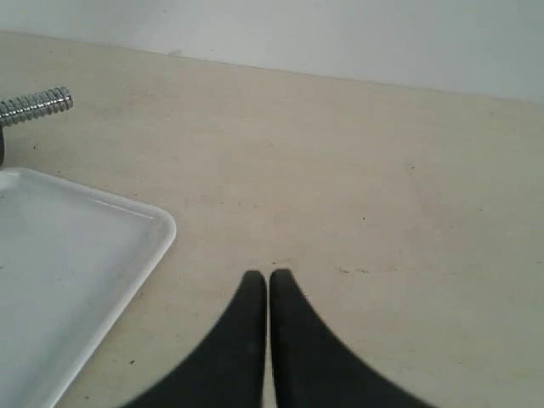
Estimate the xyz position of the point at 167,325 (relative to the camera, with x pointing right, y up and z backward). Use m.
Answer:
(-0.073, -0.099, -0.297)

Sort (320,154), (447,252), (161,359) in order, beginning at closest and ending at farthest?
1. (161,359)
2. (447,252)
3. (320,154)

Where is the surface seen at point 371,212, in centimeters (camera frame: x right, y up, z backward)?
(10.0, -2.9, -41.6)

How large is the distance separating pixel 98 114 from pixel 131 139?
0.072 metres

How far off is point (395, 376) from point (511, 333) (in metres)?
0.105

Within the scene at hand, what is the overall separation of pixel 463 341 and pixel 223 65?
52.3 centimetres

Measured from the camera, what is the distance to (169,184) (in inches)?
16.58

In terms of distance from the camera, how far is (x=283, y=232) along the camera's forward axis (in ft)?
1.249

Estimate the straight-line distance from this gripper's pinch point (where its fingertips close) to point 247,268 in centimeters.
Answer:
22.7

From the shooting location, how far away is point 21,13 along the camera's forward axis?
677 millimetres

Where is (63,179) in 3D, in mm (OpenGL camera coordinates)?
(-198, 4, -402)

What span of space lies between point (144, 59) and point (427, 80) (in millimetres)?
434

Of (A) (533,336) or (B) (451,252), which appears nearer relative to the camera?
(A) (533,336)

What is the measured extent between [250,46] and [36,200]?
391 mm

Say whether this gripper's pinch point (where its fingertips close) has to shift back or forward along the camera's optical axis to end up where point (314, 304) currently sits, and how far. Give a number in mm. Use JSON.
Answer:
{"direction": "forward", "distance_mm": 202}

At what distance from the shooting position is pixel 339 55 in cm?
62.9

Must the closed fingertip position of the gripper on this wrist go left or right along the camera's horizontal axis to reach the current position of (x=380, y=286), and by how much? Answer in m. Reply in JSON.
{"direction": "right", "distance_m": 0.087}

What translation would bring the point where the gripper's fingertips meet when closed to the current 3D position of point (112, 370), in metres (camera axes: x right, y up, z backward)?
(-0.102, -0.084, -0.148)

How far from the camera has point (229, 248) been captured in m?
0.359

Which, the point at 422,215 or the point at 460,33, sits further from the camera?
the point at 460,33

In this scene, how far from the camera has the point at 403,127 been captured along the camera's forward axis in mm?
561

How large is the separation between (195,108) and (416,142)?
0.946 feet

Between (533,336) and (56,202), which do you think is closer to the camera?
(533,336)

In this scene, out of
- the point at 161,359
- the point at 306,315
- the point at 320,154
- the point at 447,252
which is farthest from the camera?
the point at 320,154

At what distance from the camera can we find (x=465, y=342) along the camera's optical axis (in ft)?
1.010

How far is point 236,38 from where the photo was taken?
0.642 metres

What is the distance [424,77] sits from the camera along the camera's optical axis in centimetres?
62.6
